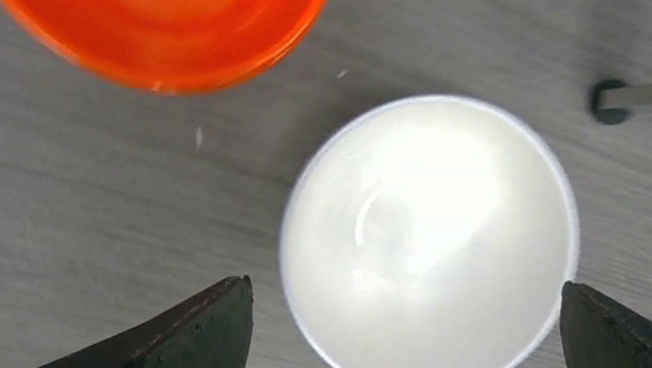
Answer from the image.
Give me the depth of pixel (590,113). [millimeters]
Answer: 288 millimeters.
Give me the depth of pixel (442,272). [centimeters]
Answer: 27.5 centimeters.
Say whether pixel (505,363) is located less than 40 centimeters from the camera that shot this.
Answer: Yes.
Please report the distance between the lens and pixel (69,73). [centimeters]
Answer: 25.9 centimeters.
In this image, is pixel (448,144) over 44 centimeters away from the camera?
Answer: No.
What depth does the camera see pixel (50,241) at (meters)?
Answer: 0.263 meters.
